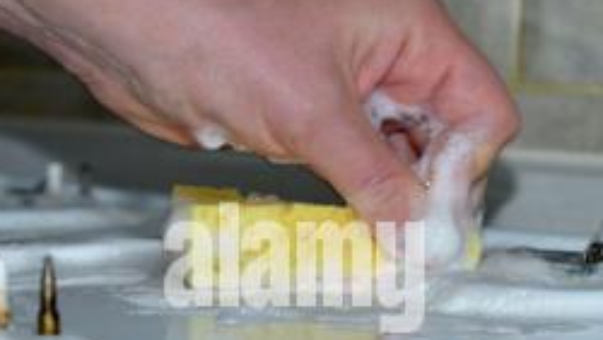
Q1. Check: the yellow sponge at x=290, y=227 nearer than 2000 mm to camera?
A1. yes

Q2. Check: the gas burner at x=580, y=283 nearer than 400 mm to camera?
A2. no

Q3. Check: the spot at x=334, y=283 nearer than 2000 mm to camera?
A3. yes

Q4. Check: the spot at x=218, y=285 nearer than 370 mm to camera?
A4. no

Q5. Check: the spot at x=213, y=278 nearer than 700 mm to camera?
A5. no

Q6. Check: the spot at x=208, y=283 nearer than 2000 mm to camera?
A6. yes

